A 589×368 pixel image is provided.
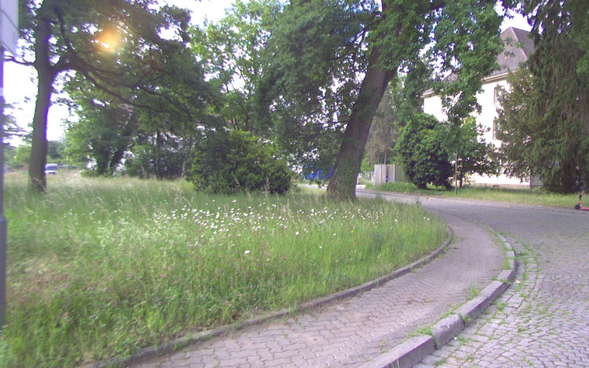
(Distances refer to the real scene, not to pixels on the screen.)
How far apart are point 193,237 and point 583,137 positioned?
89.9 feet

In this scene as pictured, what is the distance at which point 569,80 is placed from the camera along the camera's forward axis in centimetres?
2488

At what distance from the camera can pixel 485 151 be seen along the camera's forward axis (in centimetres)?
3336

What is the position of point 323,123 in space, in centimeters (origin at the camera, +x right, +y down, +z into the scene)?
(122, -240, 1730)

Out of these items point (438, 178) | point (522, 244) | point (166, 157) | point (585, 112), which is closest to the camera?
point (522, 244)

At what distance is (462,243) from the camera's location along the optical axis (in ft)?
29.8

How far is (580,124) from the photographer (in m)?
25.1

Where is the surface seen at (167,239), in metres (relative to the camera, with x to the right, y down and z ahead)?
(-1.51, 0.64, 5.17)

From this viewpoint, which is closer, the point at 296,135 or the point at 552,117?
the point at 296,135

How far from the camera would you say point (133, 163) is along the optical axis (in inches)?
1471

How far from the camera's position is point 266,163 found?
2437cm

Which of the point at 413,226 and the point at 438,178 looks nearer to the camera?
the point at 413,226

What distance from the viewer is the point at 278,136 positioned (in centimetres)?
1710

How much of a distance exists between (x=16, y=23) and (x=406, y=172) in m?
34.8

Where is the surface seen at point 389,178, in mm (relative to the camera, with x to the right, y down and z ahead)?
(10423, -568, 44797)

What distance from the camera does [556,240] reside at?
1004cm

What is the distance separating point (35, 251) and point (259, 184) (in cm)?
1771

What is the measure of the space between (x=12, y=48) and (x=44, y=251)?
2.32 m

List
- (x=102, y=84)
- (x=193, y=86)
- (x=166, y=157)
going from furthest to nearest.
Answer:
(x=166, y=157) → (x=102, y=84) → (x=193, y=86)

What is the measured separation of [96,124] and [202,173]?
22972 mm

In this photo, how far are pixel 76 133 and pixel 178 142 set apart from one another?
8.94m

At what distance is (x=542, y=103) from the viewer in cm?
2701

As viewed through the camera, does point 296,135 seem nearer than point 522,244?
No
